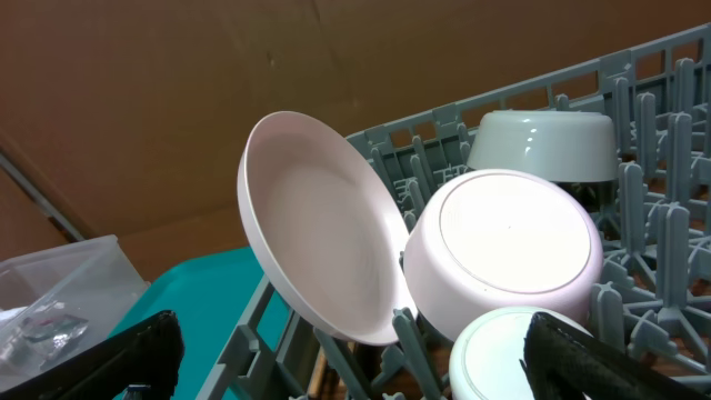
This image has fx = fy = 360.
point (621, 97) range from camera (cm): 38.5
front-most of point (476, 200), point (276, 76): point (476, 200)
range to point (447, 286) (cm): 18.7
camera range to point (537, 92) (cm): 43.7
point (651, 56) depth value (cm): 40.5
depth reading for point (340, 131) (cm): 61.8
point (276, 76)–point (340, 131) distance (cm): 13.8
